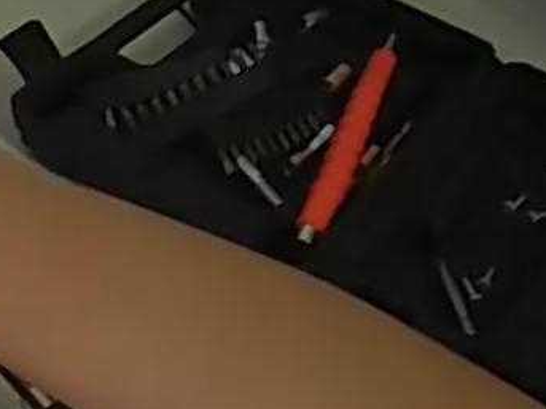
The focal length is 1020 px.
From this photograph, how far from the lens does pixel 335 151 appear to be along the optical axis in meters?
0.488

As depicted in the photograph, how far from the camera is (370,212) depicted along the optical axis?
0.466 m

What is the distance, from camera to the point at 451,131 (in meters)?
0.525

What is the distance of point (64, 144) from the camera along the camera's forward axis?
475 millimetres

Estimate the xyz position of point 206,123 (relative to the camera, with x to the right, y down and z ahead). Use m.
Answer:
(-0.032, -0.039, 0.488)

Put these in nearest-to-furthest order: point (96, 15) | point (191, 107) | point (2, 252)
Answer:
1. point (2, 252)
2. point (191, 107)
3. point (96, 15)

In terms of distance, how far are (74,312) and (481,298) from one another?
0.245m

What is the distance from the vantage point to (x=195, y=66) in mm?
503

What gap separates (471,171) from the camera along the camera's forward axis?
20.14 inches

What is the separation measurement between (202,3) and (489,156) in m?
0.180

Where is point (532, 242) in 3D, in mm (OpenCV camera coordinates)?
(123, 18, 488)

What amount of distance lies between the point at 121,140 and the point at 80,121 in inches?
0.85

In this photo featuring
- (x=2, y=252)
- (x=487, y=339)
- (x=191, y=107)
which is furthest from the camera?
(x=191, y=107)

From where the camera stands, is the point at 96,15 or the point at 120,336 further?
the point at 96,15

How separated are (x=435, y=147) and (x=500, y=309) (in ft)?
0.324

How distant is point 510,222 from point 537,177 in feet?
0.127

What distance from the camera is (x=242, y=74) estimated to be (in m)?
0.503

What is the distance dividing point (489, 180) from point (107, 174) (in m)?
0.190

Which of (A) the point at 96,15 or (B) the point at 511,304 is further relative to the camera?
(A) the point at 96,15

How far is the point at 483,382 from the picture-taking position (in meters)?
0.282

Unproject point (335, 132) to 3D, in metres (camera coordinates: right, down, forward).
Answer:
(0.031, -0.035, 0.504)

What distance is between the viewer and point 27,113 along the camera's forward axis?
1.542ft

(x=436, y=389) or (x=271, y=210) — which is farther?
(x=271, y=210)
